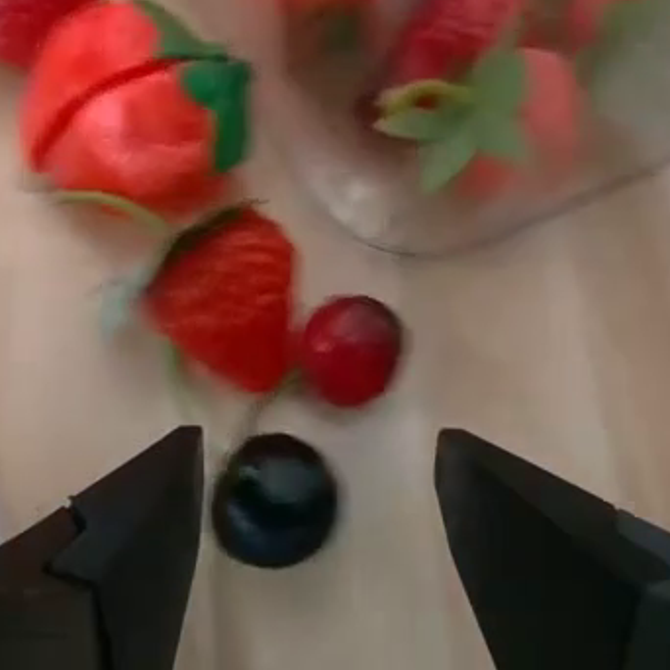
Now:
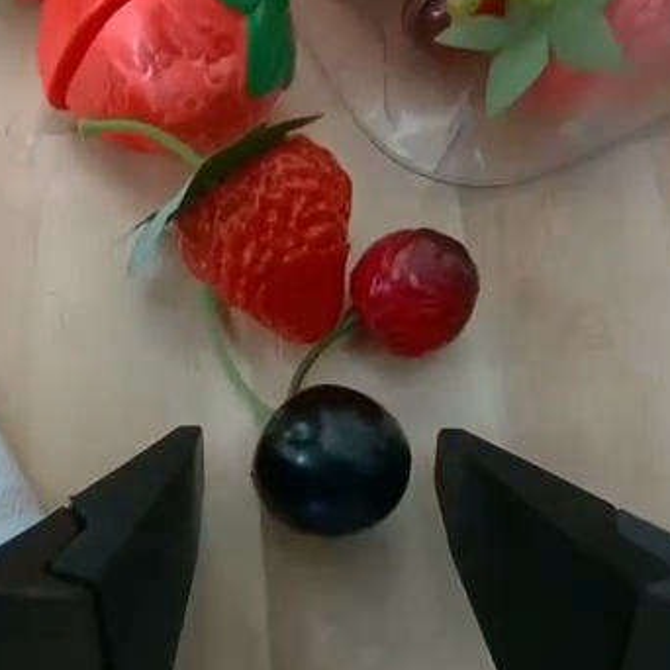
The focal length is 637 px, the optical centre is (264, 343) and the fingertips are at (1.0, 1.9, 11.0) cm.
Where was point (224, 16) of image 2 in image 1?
[191, 108]
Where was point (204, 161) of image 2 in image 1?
[170, 233]
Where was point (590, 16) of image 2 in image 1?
[504, 119]
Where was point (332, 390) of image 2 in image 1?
[277, 438]
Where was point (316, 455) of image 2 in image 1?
[262, 496]
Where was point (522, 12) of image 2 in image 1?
[449, 108]
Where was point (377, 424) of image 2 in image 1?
[315, 468]
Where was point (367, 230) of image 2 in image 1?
[312, 292]
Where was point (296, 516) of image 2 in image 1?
[244, 549]
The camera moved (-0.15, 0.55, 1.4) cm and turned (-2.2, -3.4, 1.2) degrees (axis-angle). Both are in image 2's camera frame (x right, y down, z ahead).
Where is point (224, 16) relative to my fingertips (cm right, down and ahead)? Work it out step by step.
Same point in image 1: (191, 108)
Lens distortion: small
Corrected for the turn = (191, 108) rotated by (2.2, 3.4, -1.2) degrees = (223, 82)
Shift in y = 82 - 16 = 66 px
Pixels from centre = 82 - 343 = -261 px
Depth = (focal length × move down - pixels from centre × move ahead) / shift = (637 × 0.55 - (-261) × 1.4) / 66 = (350.35 - (-365.4)) / 66 = 715.75 / 66 = 10.8 cm
Right of the camera = (x - centre x) × depth / focal length = (224 - 264) × 10.8 / 637 = -0.7 cm
Down from the camera = (y - centre y) × depth / focal length = (16 - 343) × 10.8 / 637 = -5.5 cm
From the fingertips = (right, down, depth) - fingertips = (-0.7, -5.5, 10.8) - (1.0, 1.9, 11.0) = (-1.7, -7.4, -0.2) cm
Is that point where the fingertips would close? no
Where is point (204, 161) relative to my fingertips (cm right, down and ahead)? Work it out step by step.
Same point in image 1: (170, 233)
Lens distortion: small
Corrected for the turn = (170, 233) rotated by (2.2, 3.4, -1.2) degrees = (205, 210)
Shift in y = 210 - 161 = 49 px
Pixels from centre = 210 - 343 = -133 px
Depth = (focal length × move down - pixels from centre × move ahead) / shift = (637 × 0.55 - (-133) × 1.4) / 49 = (350.35 - (-186.2)) / 49 = 536.55 / 49 = 10.9 cm
Right of the camera = (x - centre x) × depth / focal length = (204 - 264) × 10.9 / 637 = -1.0 cm
Down from the camera = (y - centre y) × depth / focal length = (161 - 343) × 10.9 / 637 = -3.1 cm
From the fingertips = (right, down, depth) - fingertips = (-1.0, -3.1, 10.9) - (1.0, 1.9, 11.0) = (-2.0, -5.0, -0.1) cm
Is that point where the fingertips would close? no
